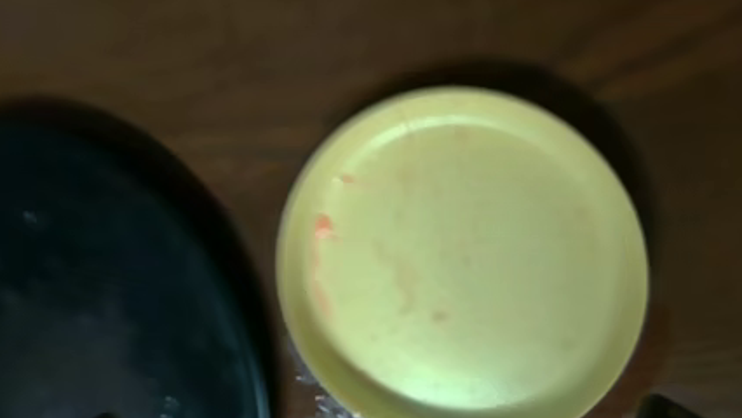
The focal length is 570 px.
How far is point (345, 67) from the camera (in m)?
0.32
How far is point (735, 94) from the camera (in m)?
0.27
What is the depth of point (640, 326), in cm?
27.1
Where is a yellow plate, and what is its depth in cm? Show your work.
Pixel: (462, 246)
Opposite edges: (277, 269), (647, 269)
Apparent size = 647 − 277 = 370 px
Real size ≈ 19.4 cm
Depth = focal length × real size ÷ apparent size = 570 × 19.4 ÷ 370 = 29.9 cm
